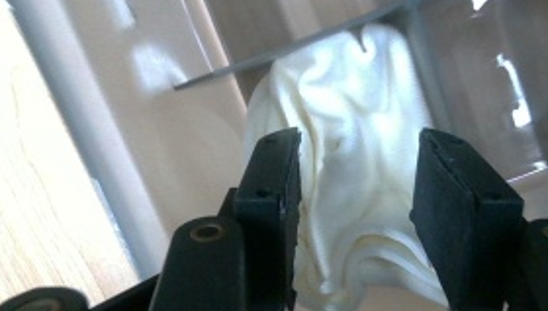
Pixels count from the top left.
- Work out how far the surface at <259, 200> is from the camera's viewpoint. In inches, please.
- around 3 inches
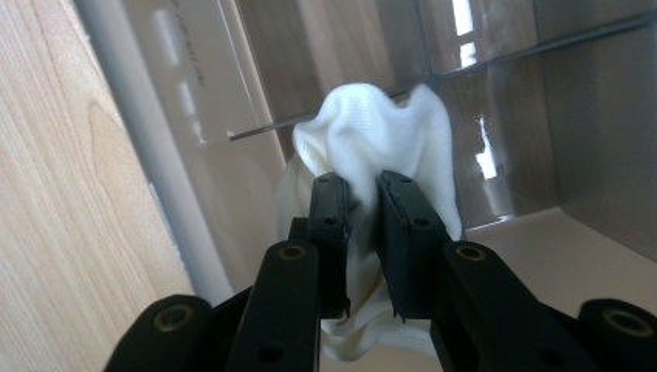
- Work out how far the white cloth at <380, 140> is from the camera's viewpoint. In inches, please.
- around 4 inches
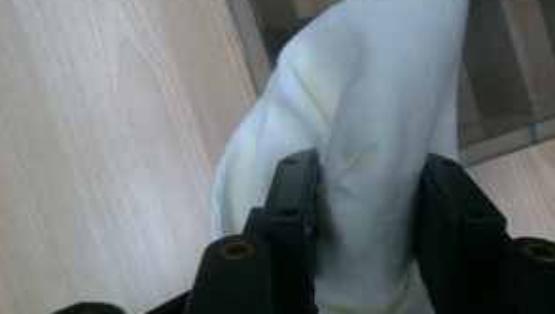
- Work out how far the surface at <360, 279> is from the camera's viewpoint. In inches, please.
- around 4 inches
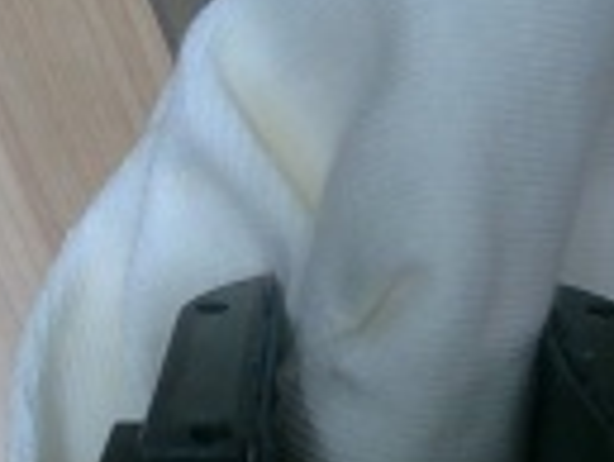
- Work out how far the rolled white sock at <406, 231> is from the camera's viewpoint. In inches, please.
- around 4 inches
